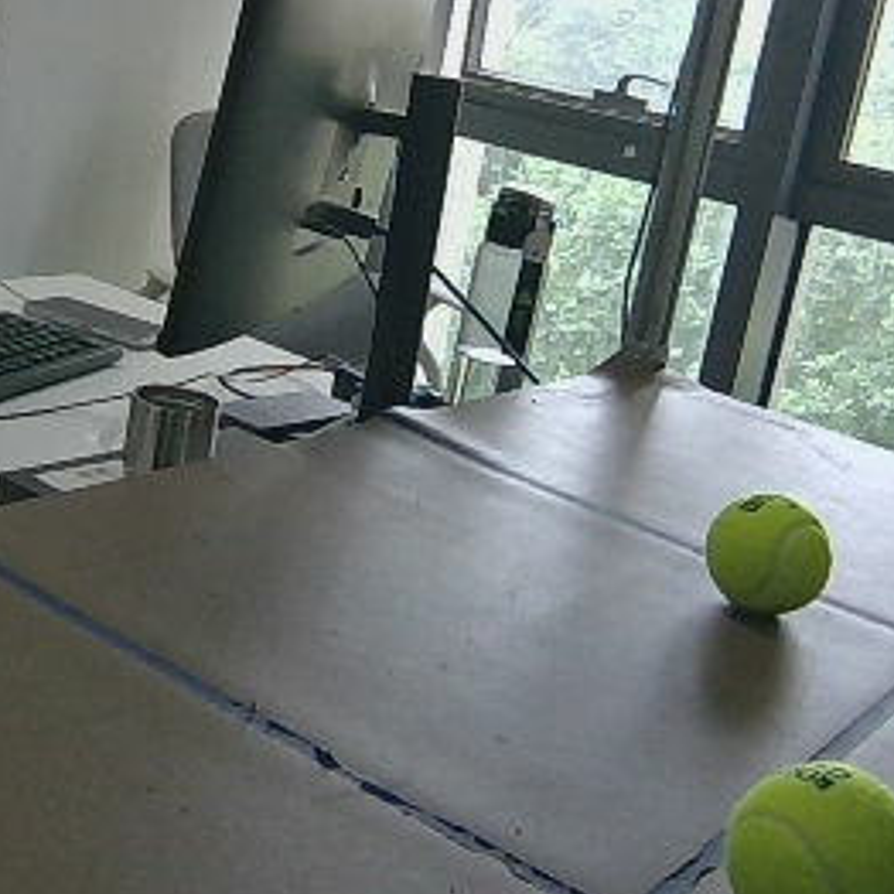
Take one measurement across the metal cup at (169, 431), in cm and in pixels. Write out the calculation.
Real span: about 5.4 cm
Opposite edges: (127, 425), (211, 437)
Span in the image = sqrt((211 - 127)^2 + (437 - 425)^2) = 85 px
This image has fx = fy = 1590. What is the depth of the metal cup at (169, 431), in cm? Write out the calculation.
Distance = focal length * real span / span in the image = 1590 * 5.4 / 85 = 101.0 cm
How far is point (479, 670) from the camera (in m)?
0.746
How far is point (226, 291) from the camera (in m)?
1.109
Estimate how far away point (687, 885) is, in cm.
59.4
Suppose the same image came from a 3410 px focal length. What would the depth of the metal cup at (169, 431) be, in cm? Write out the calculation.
Distance = focal length * real span / span in the image = 3410 * 5.4 / 85 = 216.6 cm
